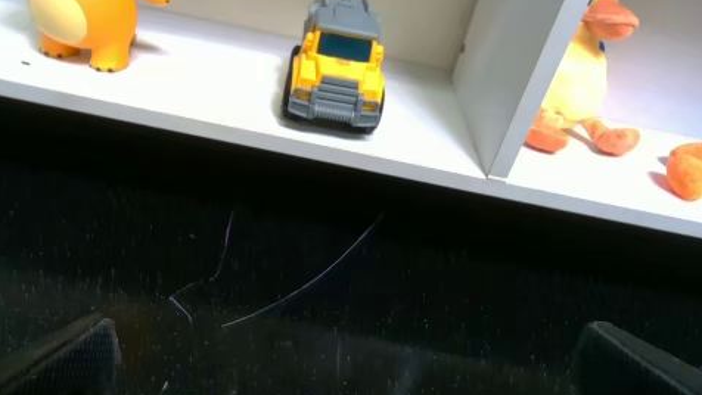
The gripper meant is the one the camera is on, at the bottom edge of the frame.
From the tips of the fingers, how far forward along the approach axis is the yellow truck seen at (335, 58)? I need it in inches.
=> 9.1
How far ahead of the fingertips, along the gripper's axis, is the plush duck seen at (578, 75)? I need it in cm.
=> 29.3
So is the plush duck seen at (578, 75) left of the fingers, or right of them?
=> right
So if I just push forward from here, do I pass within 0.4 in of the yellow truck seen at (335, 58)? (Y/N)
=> N
